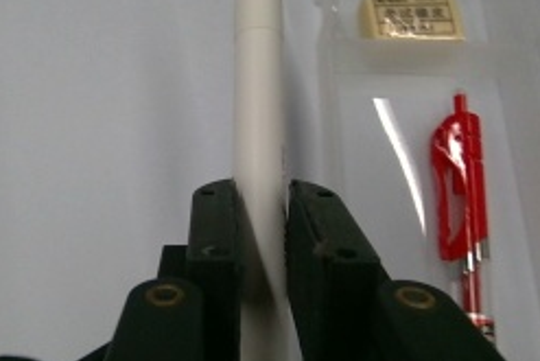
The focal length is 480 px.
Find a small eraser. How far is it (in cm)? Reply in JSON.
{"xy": [416, 14], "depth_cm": 17.0}
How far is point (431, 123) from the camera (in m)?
0.172
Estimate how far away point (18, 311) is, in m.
0.149
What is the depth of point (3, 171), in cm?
16.3
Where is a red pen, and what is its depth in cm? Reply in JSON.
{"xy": [458, 156], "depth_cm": 15.7}
